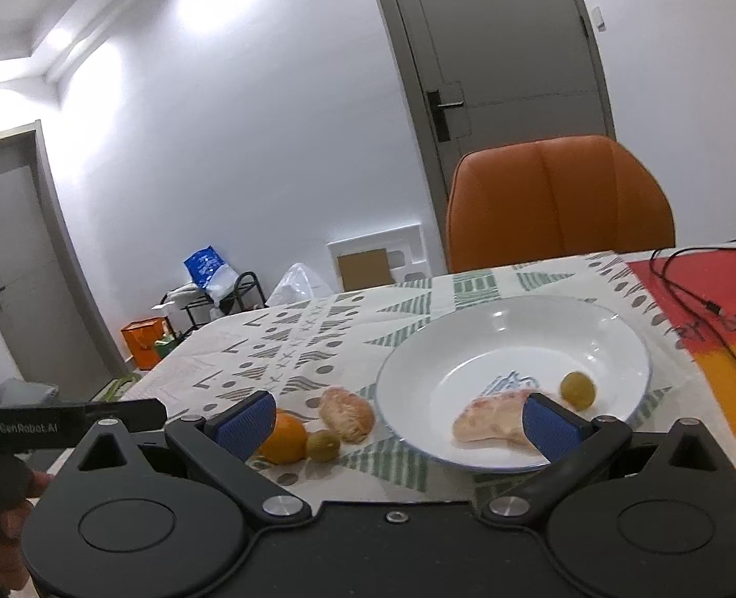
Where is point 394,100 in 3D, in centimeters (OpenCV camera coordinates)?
(10.4, -86.8, 153.4)

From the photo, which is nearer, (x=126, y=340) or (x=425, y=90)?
(x=425, y=90)

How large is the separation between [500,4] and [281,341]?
1651 millimetres

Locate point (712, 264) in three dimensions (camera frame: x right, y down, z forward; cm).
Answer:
(44.9, -4.7, 35.4)

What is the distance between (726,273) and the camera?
0.33 m

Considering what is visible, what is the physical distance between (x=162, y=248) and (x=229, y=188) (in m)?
0.65

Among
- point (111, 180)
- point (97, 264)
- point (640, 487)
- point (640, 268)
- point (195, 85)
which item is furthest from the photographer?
point (97, 264)

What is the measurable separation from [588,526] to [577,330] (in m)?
0.29

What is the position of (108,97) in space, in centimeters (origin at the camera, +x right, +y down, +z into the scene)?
(-168.0, -127.2, 179.6)

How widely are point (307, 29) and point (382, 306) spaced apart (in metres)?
1.61

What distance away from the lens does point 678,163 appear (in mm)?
883

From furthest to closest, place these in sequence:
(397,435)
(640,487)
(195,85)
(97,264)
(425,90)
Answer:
(97,264)
(195,85)
(425,90)
(397,435)
(640,487)

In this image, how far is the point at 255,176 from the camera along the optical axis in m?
1.83

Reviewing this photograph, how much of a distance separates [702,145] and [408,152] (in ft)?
3.94

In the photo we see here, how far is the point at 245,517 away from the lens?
0.06 m

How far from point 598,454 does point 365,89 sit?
1.76 m

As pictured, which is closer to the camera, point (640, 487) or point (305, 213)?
point (640, 487)

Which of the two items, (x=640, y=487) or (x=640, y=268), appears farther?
(x=640, y=268)

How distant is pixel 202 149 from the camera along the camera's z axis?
1.83 meters

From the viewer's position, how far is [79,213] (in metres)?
2.17

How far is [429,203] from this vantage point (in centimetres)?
169.0

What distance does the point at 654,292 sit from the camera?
1.138 feet

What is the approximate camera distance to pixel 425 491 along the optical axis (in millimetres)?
225
